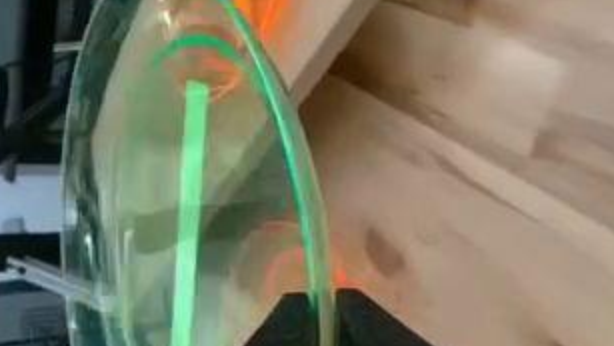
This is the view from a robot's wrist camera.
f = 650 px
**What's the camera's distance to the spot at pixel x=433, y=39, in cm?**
29.0 centimeters.

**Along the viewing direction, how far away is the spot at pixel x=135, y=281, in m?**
0.180 meters.

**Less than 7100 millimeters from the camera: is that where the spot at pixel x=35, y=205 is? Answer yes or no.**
Yes.

